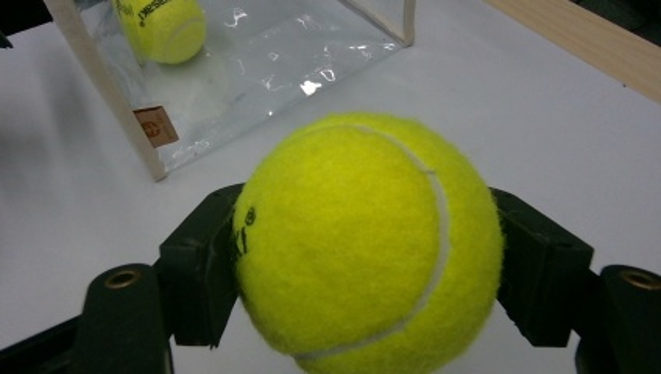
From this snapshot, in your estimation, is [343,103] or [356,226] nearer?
[356,226]

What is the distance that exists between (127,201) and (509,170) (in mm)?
273

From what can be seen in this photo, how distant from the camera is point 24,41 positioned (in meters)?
0.34

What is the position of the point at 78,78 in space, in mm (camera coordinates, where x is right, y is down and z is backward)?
(-234, -100, -312)

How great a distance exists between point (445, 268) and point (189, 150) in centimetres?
24.4

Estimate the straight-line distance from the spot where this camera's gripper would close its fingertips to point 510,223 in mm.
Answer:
47

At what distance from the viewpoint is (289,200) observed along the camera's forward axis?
6.8cm

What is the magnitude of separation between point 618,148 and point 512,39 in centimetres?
13.0

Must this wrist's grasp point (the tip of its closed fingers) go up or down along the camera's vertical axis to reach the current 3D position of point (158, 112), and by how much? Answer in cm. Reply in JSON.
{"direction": "up", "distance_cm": 5.3}

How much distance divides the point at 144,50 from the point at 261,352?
0.25 meters

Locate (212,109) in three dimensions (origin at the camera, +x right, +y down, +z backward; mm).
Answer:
(-98, -64, -282)

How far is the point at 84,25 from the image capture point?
0.543 feet

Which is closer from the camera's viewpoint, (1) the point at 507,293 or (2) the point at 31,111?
(1) the point at 507,293

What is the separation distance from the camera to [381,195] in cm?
6.3

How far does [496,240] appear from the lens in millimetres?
70

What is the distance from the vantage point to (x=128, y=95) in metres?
0.30

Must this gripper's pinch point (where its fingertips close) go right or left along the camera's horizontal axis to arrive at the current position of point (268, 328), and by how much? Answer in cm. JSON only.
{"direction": "left", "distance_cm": 2.1}

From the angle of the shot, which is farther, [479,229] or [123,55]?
[123,55]

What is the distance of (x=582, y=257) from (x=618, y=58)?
1.148 ft

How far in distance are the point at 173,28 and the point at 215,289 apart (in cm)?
27.0

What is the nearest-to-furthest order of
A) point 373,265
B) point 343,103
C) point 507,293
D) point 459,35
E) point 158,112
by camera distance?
point 373,265 < point 507,293 < point 158,112 < point 343,103 < point 459,35

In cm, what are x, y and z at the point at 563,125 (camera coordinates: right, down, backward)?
(17.5, -4.6, -25.2)

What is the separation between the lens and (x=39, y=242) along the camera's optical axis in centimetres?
23.1

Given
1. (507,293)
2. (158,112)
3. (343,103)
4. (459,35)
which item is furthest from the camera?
(459,35)

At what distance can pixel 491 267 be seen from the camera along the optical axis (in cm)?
6.8

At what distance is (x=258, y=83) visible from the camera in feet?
0.97

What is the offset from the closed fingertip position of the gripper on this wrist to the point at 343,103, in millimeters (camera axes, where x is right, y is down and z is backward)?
(2, -74, -164)
